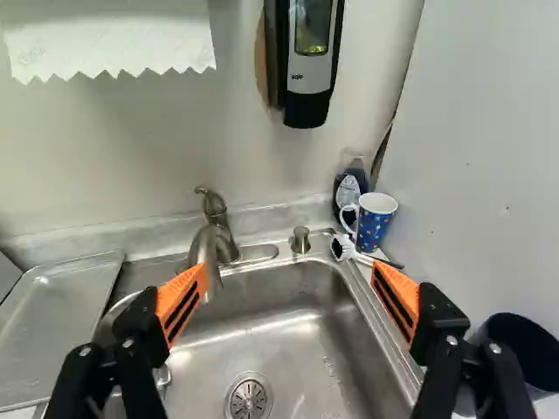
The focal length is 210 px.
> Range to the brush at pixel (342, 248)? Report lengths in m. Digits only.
0.509
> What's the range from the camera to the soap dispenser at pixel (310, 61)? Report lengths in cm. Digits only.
33.6
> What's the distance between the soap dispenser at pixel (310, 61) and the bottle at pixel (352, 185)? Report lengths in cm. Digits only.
28.4
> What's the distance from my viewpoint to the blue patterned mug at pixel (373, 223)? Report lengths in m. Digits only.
0.486
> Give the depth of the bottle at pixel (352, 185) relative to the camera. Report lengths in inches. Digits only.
20.6
